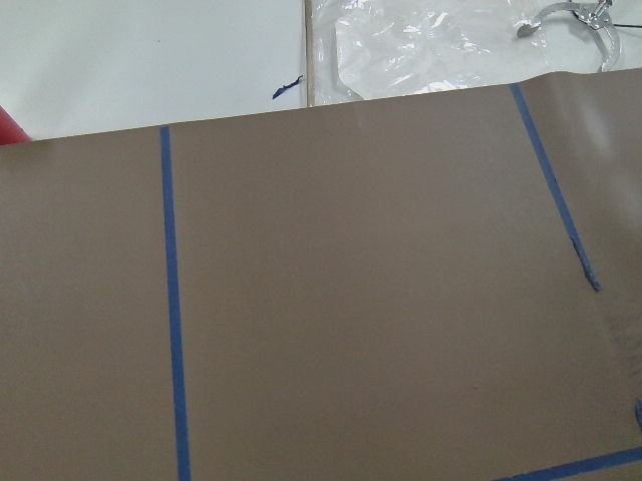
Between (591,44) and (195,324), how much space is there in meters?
0.713

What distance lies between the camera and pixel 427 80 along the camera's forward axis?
0.672 metres

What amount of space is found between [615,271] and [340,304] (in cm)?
28.1

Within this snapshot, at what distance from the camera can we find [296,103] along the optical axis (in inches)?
25.34

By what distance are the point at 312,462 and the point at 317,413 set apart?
39mm

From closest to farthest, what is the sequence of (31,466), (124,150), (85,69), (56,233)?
1. (31,466)
2. (56,233)
3. (124,150)
4. (85,69)

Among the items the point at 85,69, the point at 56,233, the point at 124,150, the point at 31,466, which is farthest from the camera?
the point at 85,69

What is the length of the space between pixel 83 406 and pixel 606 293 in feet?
1.637

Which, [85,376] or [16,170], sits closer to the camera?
[85,376]

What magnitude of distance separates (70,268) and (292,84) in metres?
0.379

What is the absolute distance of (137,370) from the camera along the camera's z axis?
0.414 meters

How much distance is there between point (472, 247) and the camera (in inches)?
18.57

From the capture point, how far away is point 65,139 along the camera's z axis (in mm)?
494

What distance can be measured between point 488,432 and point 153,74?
0.602 m

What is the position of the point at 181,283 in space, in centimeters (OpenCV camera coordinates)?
(-13.4, 3.8, 44.4)

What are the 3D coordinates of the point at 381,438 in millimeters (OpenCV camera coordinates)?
(52, 169, 403)

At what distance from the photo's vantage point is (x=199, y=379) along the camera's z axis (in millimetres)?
413

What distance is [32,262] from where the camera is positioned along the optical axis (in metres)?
0.445

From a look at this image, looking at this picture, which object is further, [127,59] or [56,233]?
[127,59]

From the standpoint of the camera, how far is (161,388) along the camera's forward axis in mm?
409

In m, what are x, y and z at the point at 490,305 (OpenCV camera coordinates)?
(0.163, 0.060, 0.451)

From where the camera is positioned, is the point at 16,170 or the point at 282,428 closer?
the point at 282,428

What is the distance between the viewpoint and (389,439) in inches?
15.87
